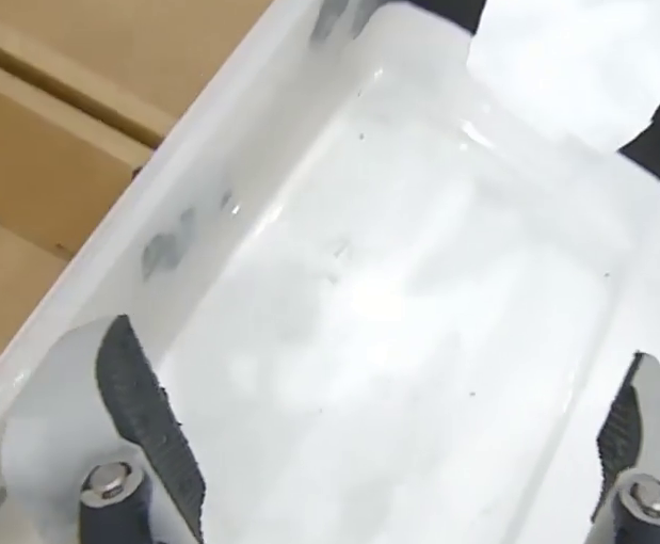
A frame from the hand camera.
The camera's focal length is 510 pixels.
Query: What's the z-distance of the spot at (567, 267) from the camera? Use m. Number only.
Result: 0.259
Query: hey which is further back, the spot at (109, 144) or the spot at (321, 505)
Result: spot at (321, 505)
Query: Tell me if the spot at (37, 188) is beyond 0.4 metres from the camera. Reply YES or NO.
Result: NO.
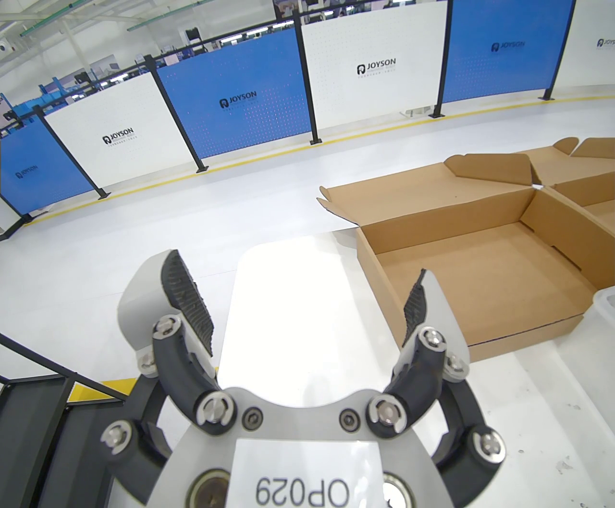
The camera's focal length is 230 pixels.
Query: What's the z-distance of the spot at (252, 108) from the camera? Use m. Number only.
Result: 2.370
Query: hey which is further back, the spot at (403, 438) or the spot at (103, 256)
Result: spot at (103, 256)
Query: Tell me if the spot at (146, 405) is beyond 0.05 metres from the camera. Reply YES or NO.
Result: YES.
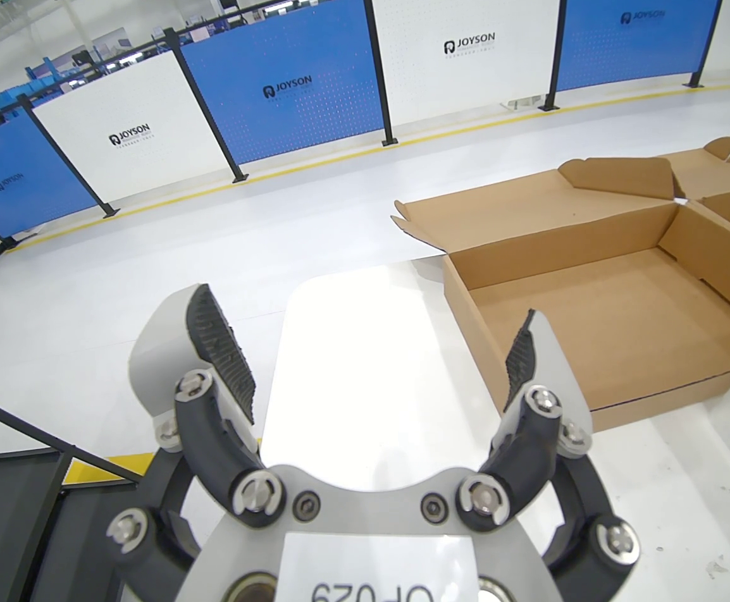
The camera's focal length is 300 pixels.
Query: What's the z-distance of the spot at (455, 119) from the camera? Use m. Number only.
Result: 2.668
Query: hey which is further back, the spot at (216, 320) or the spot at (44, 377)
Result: spot at (44, 377)
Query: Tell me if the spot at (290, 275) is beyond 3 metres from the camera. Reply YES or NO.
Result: NO.
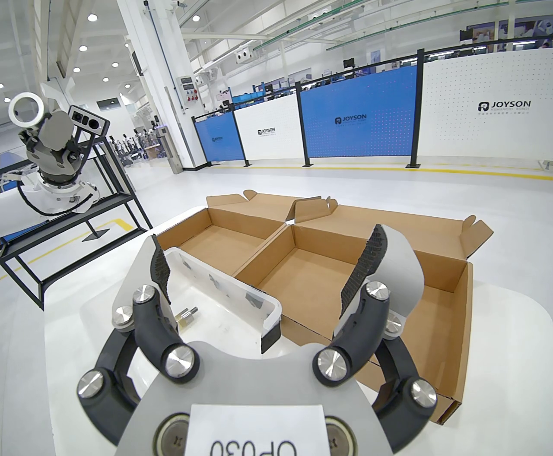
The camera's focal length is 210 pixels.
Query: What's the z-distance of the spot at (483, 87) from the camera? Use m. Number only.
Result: 1.709
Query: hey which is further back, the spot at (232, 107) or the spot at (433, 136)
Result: spot at (232, 107)
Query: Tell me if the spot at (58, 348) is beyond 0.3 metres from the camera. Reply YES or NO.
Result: YES.
